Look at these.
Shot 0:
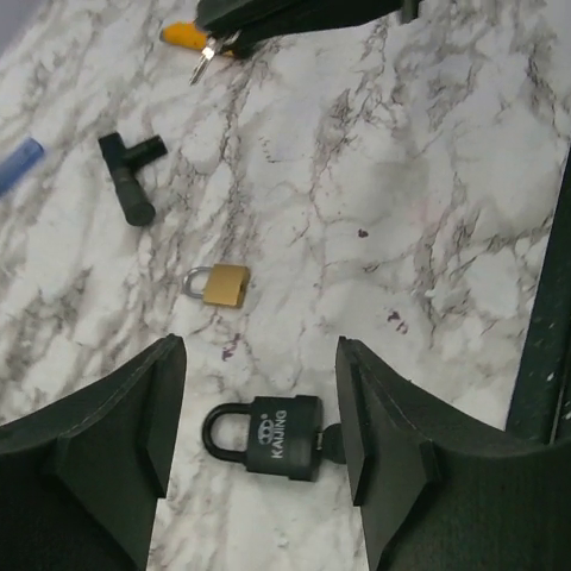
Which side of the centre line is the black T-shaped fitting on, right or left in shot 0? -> left
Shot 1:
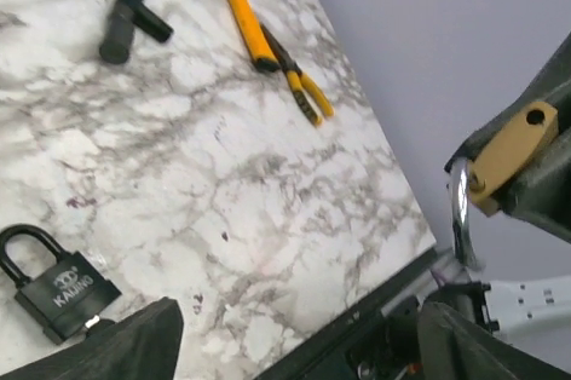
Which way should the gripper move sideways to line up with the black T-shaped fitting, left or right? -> left
